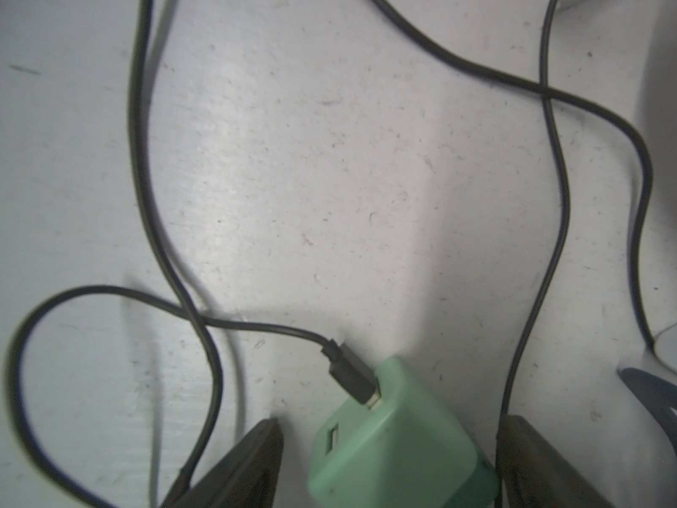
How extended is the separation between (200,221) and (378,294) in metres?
0.061

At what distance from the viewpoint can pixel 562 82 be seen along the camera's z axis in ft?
0.316

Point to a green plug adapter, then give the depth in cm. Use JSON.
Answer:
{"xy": [399, 440], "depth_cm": 7.3}

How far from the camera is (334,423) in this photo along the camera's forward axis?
0.301 ft

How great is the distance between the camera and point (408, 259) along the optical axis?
9.9 cm

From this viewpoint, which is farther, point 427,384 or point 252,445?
point 427,384

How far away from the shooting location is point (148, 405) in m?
0.097

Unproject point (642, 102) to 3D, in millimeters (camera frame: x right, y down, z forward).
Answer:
(116, -54, 98)

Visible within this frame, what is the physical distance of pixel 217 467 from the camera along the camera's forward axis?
71 mm

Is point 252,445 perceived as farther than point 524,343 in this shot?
No

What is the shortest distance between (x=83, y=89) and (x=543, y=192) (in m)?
0.149

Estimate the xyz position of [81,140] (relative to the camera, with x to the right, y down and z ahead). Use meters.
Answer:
(-0.072, -0.030, 0.090)

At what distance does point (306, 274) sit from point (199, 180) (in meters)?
0.042

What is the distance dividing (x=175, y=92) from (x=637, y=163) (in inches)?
6.49

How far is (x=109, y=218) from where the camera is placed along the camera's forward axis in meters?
0.092

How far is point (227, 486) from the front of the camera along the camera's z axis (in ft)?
0.216

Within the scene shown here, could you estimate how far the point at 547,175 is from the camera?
0.099 metres
